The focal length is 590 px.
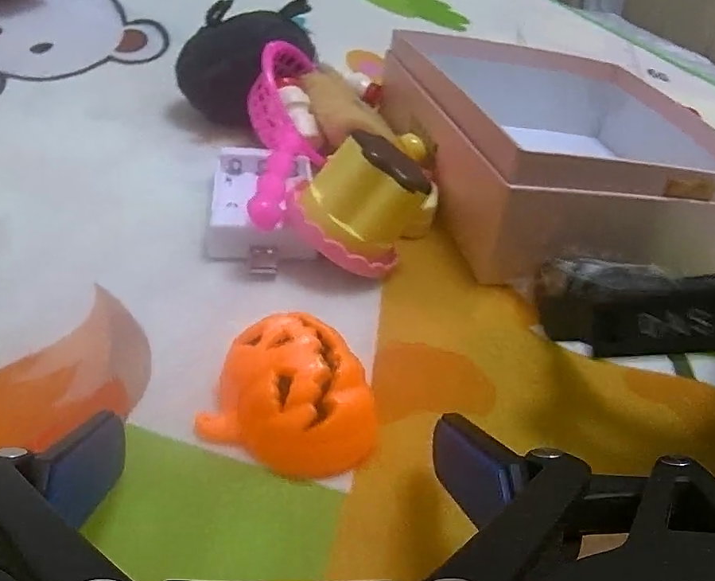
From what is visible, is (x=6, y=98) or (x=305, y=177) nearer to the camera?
(x=305, y=177)

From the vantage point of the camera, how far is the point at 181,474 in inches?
6.32

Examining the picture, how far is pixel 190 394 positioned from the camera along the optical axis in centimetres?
18.9

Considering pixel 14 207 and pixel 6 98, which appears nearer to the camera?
pixel 14 207

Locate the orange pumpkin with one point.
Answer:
(295,393)

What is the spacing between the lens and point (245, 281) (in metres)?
0.242

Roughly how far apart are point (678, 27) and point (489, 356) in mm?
1489

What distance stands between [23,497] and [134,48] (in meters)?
0.418

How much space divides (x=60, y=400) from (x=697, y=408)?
240mm

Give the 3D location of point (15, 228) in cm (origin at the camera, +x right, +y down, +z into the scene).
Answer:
(-15.6, -2.8, 24.0)

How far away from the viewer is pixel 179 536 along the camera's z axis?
0.470ft

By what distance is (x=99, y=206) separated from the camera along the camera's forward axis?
0.268m

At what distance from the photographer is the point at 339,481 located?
167mm

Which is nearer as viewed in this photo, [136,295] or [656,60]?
[136,295]

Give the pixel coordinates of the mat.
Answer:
(84, 166)

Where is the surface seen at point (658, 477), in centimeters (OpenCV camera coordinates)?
(5.2, 3.1, 8.8)

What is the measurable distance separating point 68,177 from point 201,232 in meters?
0.086

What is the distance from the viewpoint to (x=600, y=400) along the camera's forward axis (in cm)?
21.2

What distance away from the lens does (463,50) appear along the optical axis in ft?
1.270
